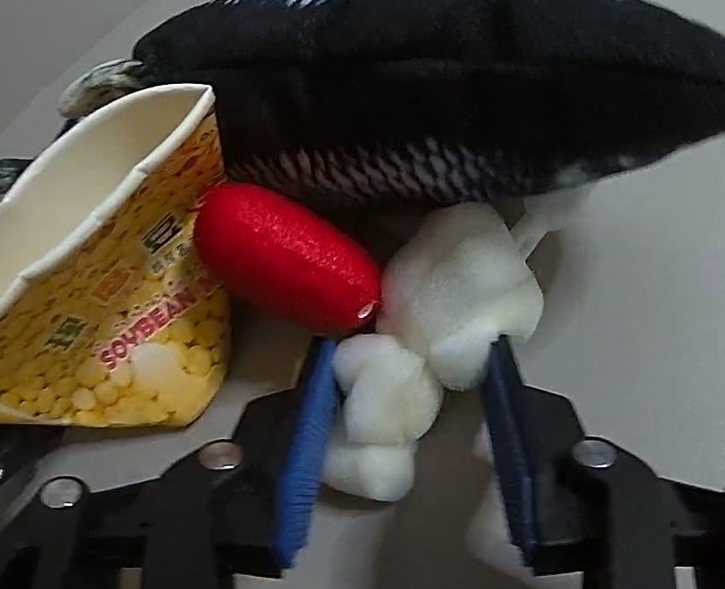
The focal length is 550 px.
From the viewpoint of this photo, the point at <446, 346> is 111 mm away.
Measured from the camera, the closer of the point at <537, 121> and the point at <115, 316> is the point at <537, 121>.
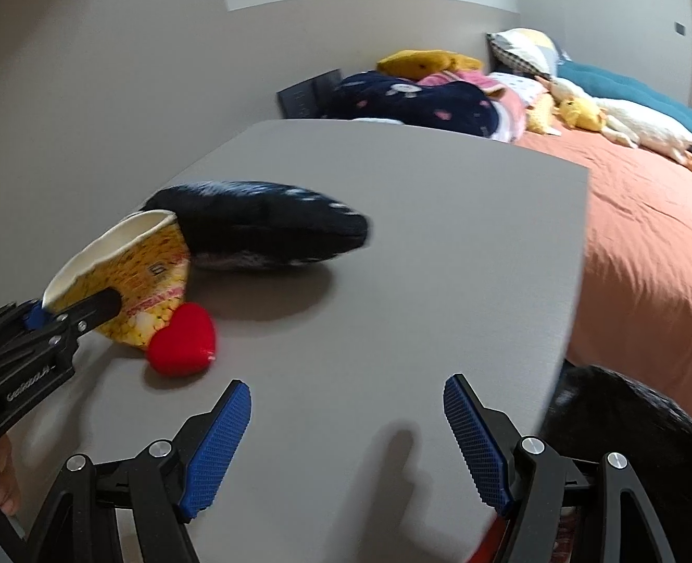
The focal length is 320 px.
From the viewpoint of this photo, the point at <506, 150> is 273 mm away.
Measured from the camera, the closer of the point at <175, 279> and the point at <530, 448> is the point at <530, 448>.
